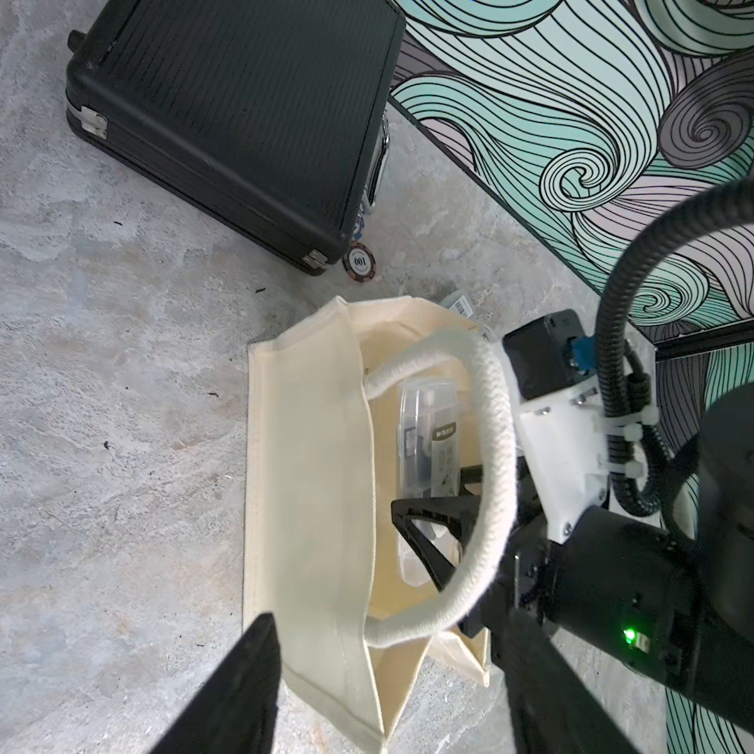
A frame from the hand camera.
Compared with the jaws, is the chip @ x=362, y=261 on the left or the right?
left
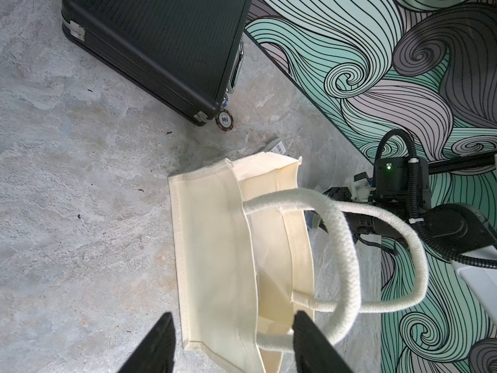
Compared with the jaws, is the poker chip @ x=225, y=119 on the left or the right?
left
